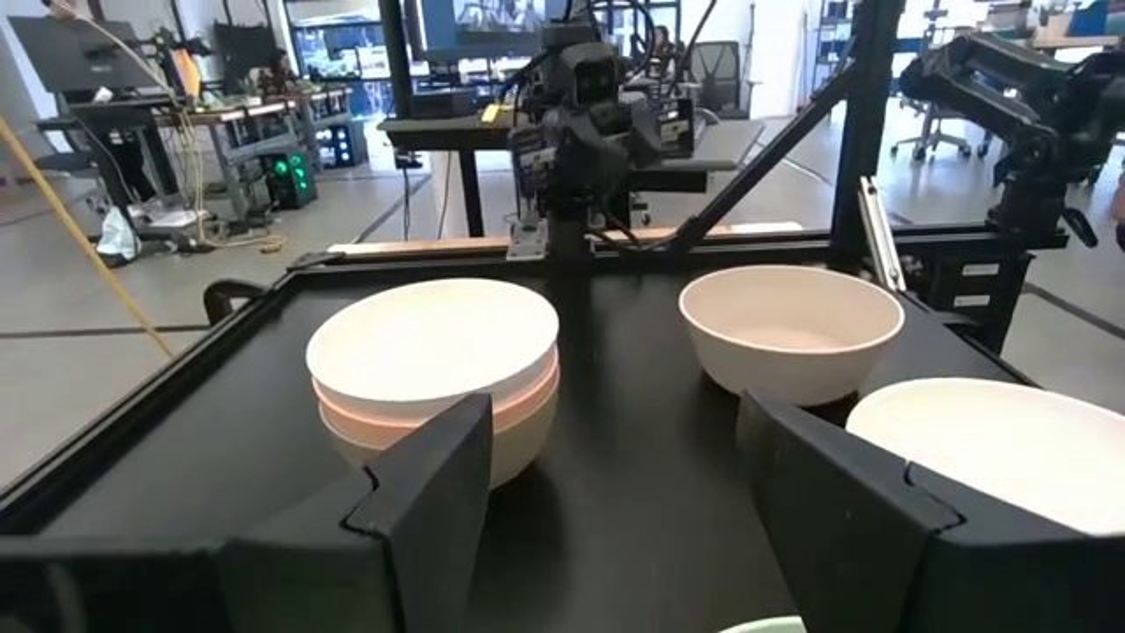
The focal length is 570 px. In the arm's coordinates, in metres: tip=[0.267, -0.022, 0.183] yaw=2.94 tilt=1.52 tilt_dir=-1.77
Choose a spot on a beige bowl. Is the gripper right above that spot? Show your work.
Beige bowl: pixel (524, 421)
Going straight down, the gripper lands: below the picture
Error right in the picture ≈ -0.041 m
Error up in the picture ≈ 0.188 m
Picture right, in the arm's axes = (cos(yaw), sin(yaw)) = (cos(2.94), sin(2.94)) = (-0.980, 0.200)
Picture up, in the arm's axes = (-sin(yaw), cos(yaw)) = (-0.200, -0.980)
Move = error right * picture right + error up * picture up = -0.041 * (-0.980, 0.200) + 0.188 * (-0.200, -0.980) = (0.003, -0.192) m
Goal = tip + move = (0.267, -0.022) + (0.003, -0.192) = (0.270, -0.214) m
Distance to move = sqrt(0.003^2 + (-0.192)^2) = 0.192 m
Lined up (within 0.02 m)? 0.192 >= 0.02, so no
